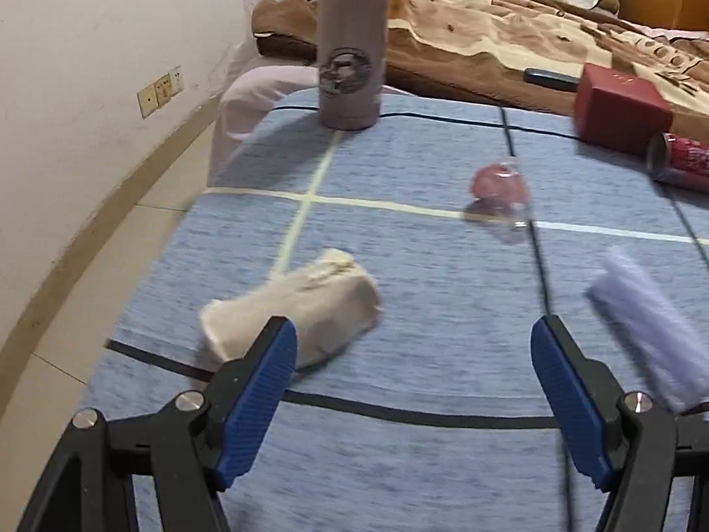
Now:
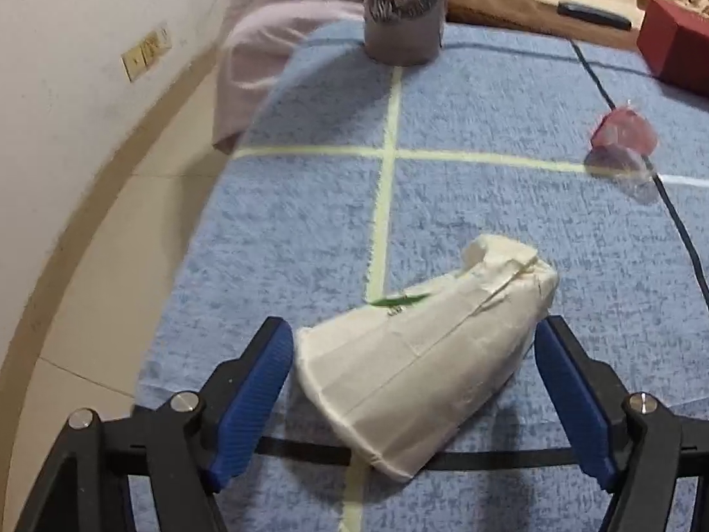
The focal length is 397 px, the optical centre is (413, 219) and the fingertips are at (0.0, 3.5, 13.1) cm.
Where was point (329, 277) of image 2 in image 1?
[244, 274]
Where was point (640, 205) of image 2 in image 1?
[503, 245]
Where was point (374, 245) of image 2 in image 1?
[279, 258]
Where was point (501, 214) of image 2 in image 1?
[374, 244]
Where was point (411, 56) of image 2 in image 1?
[351, 123]
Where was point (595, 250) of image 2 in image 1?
[443, 275]
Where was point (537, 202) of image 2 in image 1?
[407, 238]
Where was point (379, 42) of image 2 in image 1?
[327, 111]
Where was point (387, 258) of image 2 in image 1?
[284, 267]
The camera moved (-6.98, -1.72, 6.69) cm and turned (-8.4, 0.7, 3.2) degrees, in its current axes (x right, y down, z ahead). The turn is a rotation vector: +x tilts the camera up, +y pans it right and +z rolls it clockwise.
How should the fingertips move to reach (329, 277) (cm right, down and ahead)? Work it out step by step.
Match in image 1: (244, 274)
Lens distortion: too large to triangulate
Depth by eye: about 15.9 cm
Right of the camera: about -3.5 cm
Down from the camera: about 2.4 cm
From the fingertips = (right, down, depth) - fingertips = (-3.5, 2.4, 15.9) - (0.0, 3.5, 13.1) = (-3.5, -1.1, 2.8) cm
Between the fingers? no
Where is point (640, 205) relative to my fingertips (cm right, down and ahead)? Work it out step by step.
Match in image 1: (503, 245)
Lens distortion: too large to triangulate
Depth by eye: about 19.6 cm
Right of the camera: about 12.7 cm
Down from the camera: about -0.7 cm
From the fingertips = (right, down, depth) - fingertips = (12.7, -0.7, 19.6) - (0.0, 3.5, 13.1) = (12.7, -4.2, 6.5) cm
Between the fingers? no
